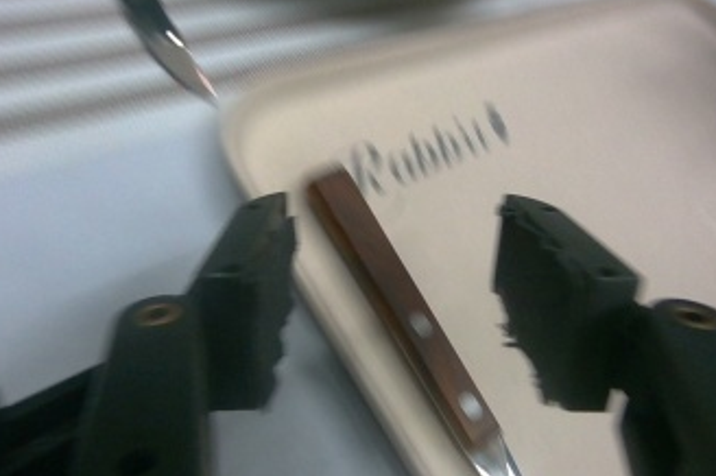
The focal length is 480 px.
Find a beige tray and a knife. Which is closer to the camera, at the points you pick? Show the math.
Beige tray: pixel (655, 110), depth ≈ 26.4 cm
Knife: pixel (339, 208), depth ≈ 16.0 cm
Comparison: 16.0 < 26.4
Closer to the camera: knife
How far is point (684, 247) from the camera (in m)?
0.21
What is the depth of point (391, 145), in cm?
19.3
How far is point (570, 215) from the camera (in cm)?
20.2
